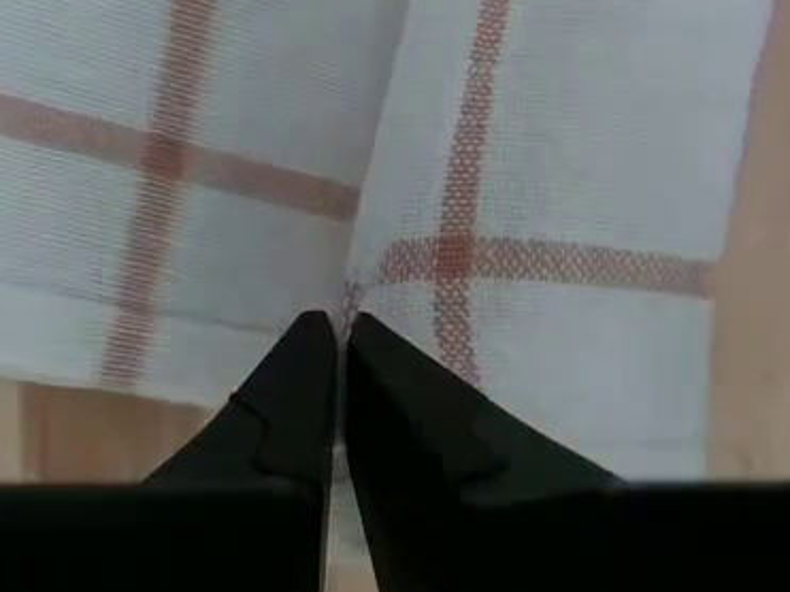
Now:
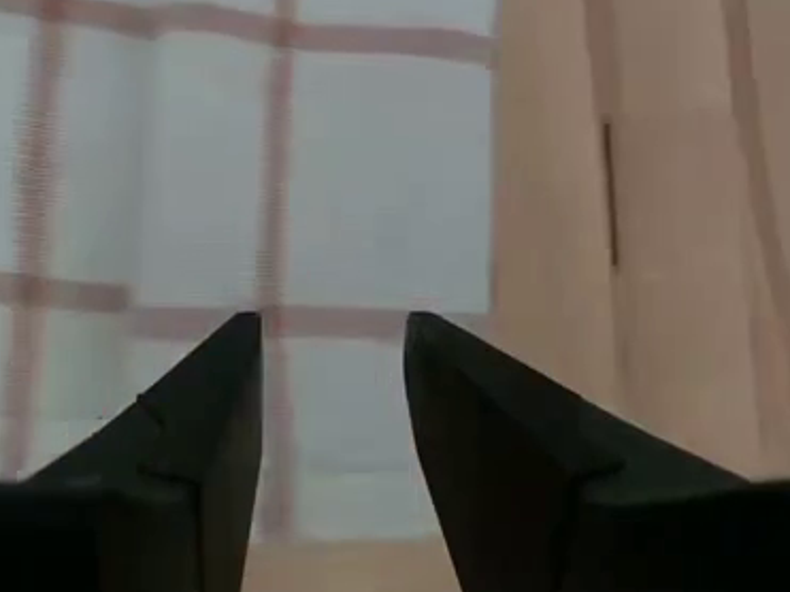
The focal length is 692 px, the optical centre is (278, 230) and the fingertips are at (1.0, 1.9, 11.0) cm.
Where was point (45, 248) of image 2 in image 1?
[193, 105]
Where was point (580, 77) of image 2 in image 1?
out of view
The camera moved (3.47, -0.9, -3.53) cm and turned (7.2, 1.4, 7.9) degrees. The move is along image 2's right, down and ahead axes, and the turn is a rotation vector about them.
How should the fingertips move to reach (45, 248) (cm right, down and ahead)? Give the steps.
Match in image 1: (193, 105)
Lens distortion: small
With the camera's turn undone = (193, 105) rotated by (-7.2, -1.4, -7.9) degrees = (167, 207)
Shift in x = 167 - 45 = 122 px
Pixels from centre = 167 - 278 = -111 px
Depth = (focal length * move right - pixels from centre * move ahead) / shift = (692 * 3.47 - (-111) * (-3.53)) / 122 = (2401.24 - 391.83) / 122 = 2009.41 / 122 = 16.5 cm
Right of the camera = (x - centre x) * depth / focal length = (45 - 278) * 16.5 / 692 = -5.6 cm
Down from the camera = (y - centre y) * depth / focal length = (248 - 230) * 16.5 / 692 = 0.4 cm
Offset = (right, down, depth) - fingertips = (-5.6, 0.4, 16.5) - (1.0, 1.9, 11.0) = (-6.6, -1.5, 5.5) cm
Is that point where the fingertips would close? no
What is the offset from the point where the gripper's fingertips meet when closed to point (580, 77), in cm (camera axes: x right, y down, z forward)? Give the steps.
Match in image 1: out of view, so can't triangulate
Depth by eye ~ 19.3 cm
Right of the camera = (x - centre x) * depth / focal length = (580 - 278) * 19.3 / 692 = 8.4 cm
Down from the camera = (y - centre y) * depth / focal length = (77 - 230) * 19.3 / 692 = -4.3 cm
Offset = (right, down, depth) - fingertips = (8.4, -4.3, 19.3) - (1.0, 1.9, 11.0) = (7.4, -6.2, 8.3) cm
Is that point where the fingertips would close? no
